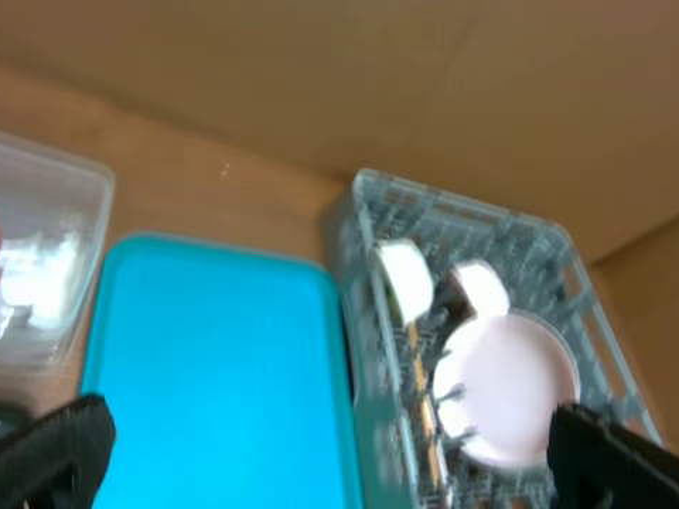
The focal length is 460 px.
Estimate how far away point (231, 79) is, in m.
0.638
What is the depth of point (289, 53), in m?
0.605
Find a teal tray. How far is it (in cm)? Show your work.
Pixel: (215, 365)
Edge pixels: (85, 372), (345, 372)
Size in the image = 345 - 85 = 260 px
Physical size ≈ 30.2 cm
Distance from the camera = focal length * physical size / size in the image = 460 * 30.2 / 260 = 53.4 cm
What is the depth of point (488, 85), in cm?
66.0
